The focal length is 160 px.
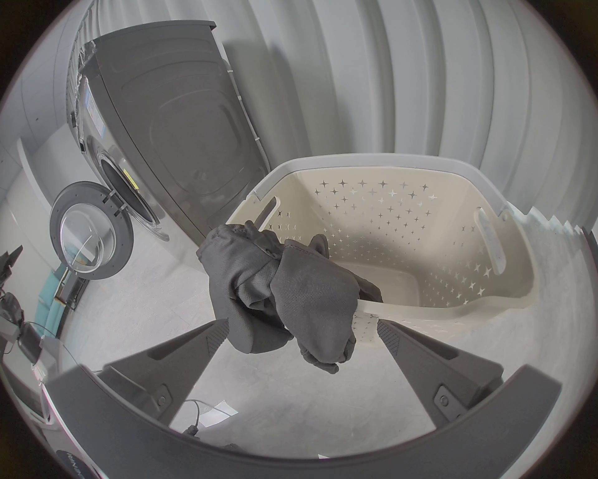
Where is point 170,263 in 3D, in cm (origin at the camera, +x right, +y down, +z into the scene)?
(-77.9, 15.3, 80.9)

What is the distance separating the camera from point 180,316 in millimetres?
549

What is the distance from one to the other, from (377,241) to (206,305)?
0.644 meters

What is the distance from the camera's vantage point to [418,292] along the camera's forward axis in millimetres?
387

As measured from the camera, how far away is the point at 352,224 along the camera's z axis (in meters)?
0.398

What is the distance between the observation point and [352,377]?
30.9 centimetres

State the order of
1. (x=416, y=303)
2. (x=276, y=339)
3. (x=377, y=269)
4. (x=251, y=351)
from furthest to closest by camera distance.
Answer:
(x=377, y=269) > (x=416, y=303) > (x=276, y=339) > (x=251, y=351)

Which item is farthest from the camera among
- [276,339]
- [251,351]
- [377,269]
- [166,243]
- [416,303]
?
[166,243]

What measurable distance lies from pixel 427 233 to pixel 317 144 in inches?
19.99

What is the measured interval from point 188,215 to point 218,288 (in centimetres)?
27.8

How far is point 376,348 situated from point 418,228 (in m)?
0.311

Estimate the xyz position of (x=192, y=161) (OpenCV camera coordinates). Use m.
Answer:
(-0.259, -0.187, 0.324)

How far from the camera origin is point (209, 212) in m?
0.392

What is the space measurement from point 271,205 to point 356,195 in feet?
0.597

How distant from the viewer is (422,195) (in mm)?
264

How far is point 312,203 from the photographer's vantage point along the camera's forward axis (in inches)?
15.28

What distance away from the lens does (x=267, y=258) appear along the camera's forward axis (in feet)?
0.516

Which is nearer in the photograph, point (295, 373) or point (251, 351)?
point (251, 351)

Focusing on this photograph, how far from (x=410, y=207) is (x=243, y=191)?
0.469m

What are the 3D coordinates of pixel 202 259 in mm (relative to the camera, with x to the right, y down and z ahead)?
(-123, 26, 186)

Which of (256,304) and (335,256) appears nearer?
(256,304)

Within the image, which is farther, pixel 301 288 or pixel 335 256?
pixel 335 256

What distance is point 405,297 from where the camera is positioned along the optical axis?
0.399 m
